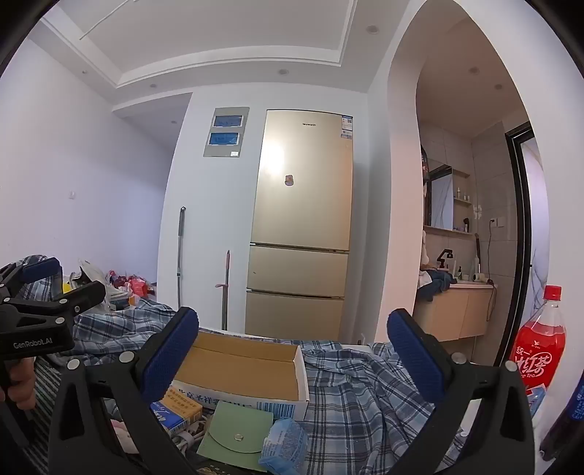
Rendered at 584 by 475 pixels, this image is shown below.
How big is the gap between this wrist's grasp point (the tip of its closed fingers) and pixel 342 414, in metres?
0.251

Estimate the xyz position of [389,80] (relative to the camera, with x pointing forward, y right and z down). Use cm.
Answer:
(116.5, 69.7, -116.1)

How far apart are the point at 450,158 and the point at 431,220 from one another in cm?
67.2

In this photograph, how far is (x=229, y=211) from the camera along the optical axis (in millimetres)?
1695

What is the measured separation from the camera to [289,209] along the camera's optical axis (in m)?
1.169

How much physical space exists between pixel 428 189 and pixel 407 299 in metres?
1.105

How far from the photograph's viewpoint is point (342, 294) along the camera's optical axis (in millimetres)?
1150

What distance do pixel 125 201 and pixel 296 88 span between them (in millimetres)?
2663

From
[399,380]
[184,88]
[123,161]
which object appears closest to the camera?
[399,380]

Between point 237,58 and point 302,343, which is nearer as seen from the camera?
point 302,343

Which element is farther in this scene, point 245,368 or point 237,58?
point 237,58

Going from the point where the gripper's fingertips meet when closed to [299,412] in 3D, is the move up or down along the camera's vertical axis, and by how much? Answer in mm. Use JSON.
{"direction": "down", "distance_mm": 180}

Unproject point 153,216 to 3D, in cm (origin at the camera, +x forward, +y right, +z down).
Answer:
(314.8, -224.8, -44.1)

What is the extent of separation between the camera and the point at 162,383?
63 millimetres

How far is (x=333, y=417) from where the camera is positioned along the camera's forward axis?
24.2 centimetres

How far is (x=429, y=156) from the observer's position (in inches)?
64.93

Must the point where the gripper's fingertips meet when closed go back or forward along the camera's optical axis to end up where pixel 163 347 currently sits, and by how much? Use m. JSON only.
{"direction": "back", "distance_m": 0.059}

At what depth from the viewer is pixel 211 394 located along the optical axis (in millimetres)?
225

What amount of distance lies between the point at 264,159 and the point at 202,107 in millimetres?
1208

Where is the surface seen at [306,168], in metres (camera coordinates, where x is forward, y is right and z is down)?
(1.172, 0.085, -0.407)

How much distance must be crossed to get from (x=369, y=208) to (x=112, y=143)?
311.5cm

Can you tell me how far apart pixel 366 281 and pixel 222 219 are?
1.182 metres

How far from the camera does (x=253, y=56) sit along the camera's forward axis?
1.384 metres

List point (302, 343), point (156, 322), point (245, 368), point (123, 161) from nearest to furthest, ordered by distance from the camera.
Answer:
point (245, 368), point (156, 322), point (302, 343), point (123, 161)

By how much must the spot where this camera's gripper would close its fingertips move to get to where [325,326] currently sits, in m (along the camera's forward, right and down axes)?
(1.012, 0.186, 0.409)

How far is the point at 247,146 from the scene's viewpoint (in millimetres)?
1703

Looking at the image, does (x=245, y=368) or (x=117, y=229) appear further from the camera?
(x=117, y=229)
